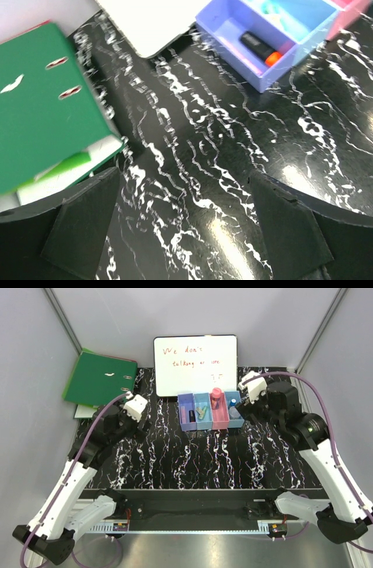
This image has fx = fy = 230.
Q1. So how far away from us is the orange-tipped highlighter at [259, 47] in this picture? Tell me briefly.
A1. Roughly 40.1 centimetres from the viewpoint.

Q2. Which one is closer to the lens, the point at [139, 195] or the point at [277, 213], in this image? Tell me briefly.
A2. It's the point at [277, 213].

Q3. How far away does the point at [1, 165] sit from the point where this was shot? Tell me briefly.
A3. That's 38.3 centimetres.

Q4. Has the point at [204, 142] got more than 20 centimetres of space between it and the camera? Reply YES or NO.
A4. YES

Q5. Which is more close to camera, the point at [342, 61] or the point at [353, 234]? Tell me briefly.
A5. The point at [353, 234] is in front.

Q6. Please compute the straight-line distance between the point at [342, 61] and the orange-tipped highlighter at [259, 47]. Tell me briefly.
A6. Somewhere around 13.9 centimetres.

